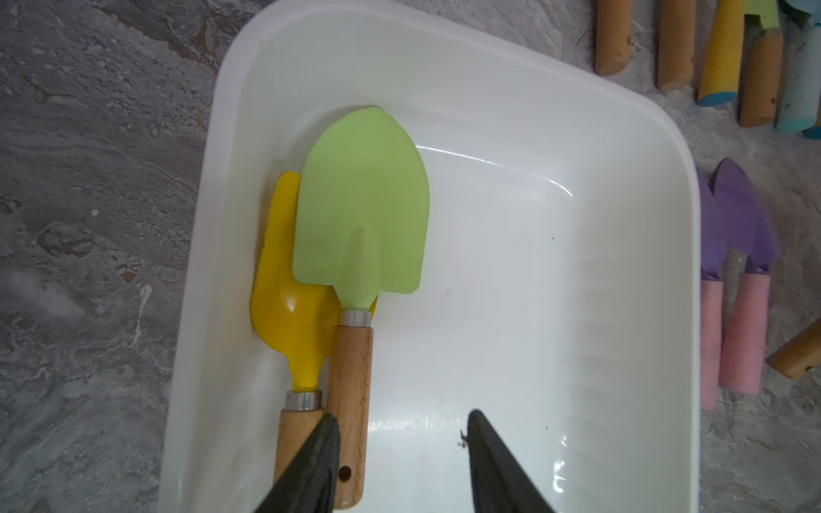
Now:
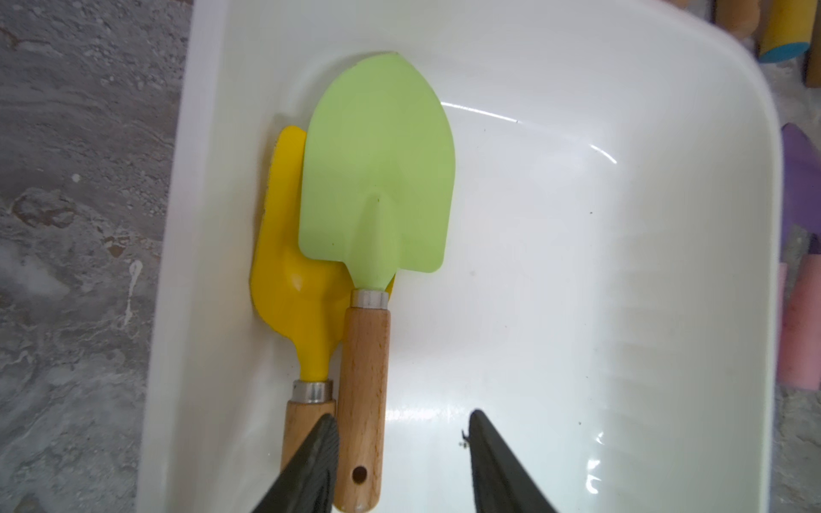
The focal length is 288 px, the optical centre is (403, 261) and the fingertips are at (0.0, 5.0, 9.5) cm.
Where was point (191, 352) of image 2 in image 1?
[206, 366]
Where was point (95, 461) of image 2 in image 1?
[103, 468]
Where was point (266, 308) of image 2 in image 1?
[263, 327]
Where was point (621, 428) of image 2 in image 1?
[582, 432]
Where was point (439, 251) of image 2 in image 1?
[416, 275]
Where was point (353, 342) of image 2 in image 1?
[340, 356]
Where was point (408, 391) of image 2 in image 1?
[389, 399]
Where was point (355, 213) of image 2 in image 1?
[342, 244]
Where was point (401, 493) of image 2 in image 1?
[384, 494]
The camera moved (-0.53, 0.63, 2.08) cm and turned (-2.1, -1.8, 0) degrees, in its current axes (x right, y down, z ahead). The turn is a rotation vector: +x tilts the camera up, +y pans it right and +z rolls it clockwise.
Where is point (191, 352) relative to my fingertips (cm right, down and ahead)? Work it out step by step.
In image 1: (206, 366)
Lens distortion: small
With the camera's turn undone = (206, 366) rotated by (2.1, 1.8, 0) degrees = (221, 352)
Shift in x = 221 - 191 = 30 px
Pixels from centre = 221 - 403 = -182 px
Depth = (focal length * move right - pixels from centre * move ahead) / shift = (288 * (-0.53) - (-182) * 2.08) / 30 = (-152.64 - (-378.56)) / 30 = 225.92 / 30 = 7.5 cm
Right of the camera ~ -5.5 cm
Down from the camera ~ 2.2 cm
Offset = (right, down, depth) - fingertips = (-5.5, 2.2, 7.5) - (0.0, 5.0, 9.5) = (-5.5, -2.8, -2.0) cm
Between the fingers? no
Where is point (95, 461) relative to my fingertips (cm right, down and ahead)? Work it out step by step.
In image 1: (103, 468)
Lens distortion: small
With the camera's turn undone = (103, 468) rotated by (2.1, 1.8, 0) degrees = (128, 446)
Shift in x = 128 - 95 = 33 px
Pixels from centre = 128 - 403 = -275 px
Depth = (focal length * move right - pixels from centre * move ahead) / shift = (288 * (-0.53) - (-275) * 2.08) / 33 = (-152.64 - (-572)) / 33 = 419.36 / 33 = 12.7 cm
Right of the camera ~ -13.7 cm
Down from the camera ~ 8.3 cm
Offset = (right, down, depth) - fingertips = (-13.7, 8.3, 12.7) - (0.0, 5.0, 9.5) = (-13.7, 3.3, 3.2) cm
Between the fingers? no
